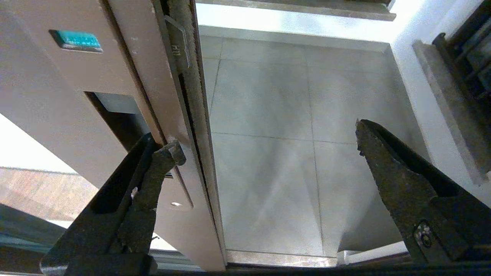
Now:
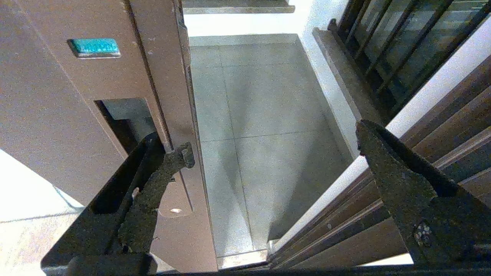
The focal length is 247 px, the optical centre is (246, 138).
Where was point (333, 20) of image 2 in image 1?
[442, 34]
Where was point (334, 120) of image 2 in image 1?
[423, 140]
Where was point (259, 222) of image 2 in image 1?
[331, 229]
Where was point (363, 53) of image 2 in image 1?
[476, 77]
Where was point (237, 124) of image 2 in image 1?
[319, 127]
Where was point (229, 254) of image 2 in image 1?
[299, 253]
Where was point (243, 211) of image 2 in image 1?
[317, 215]
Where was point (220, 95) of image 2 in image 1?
[305, 95]
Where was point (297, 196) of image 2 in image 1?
[373, 212]
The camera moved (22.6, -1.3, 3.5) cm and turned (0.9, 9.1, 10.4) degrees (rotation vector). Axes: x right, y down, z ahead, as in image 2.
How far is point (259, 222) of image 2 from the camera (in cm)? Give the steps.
In image 1: (331, 229)
Lens distortion: small
Corrected for the turn = (331, 229) rotated by (-0.9, -9.1, -10.4) degrees = (304, 216)
Disparity in x = 304 - 259 = 45 px
Pixels from centre = 304 - 246 = 58 px
Depth = (focal length · move right - pixels from centre · move ahead) / disparity = (247 · 22.6 - 58 · 3.5) / 45 = (5582.2 - 203) / 45 = 5379.2 / 45 = 119.5 cm
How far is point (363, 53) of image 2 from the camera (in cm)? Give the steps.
In image 1: (476, 77)
Lens distortion: small
Corrected for the turn = (476, 77) rotated by (-0.9, -9.1, -10.4) degrees = (399, 56)
Disparity in x = 399 - 363 = 36 px
Pixels from centre = 399 - 246 = 153 px
Depth = (focal length · move right - pixels from centre · move ahead) / disparity = (247 · 22.6 - 153 · 3.5) / 36 = (5582.2 - 535.5) / 36 = 5046.7 / 36 = 140.2 cm
